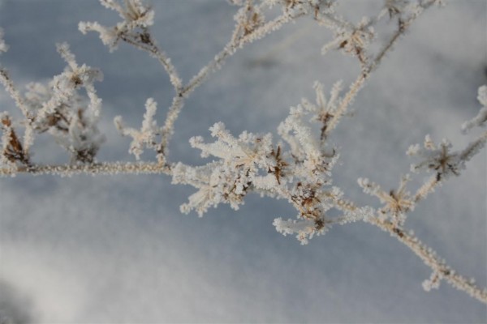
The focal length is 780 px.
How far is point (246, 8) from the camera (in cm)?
20.7
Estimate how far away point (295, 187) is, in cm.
17.5
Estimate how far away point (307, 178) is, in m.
0.17
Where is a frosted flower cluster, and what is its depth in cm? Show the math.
Pixel: (271, 170)
Opposite edges: (172, 173), (333, 165)
Size in the image = sqrt((333 - 172)^2 + (173 - 165)^2) = 161 px
Real size: about 3.6 cm
Distance from the camera = focal length * real size / size in the image = 780 * 3.6 / 161 = 17.4 cm
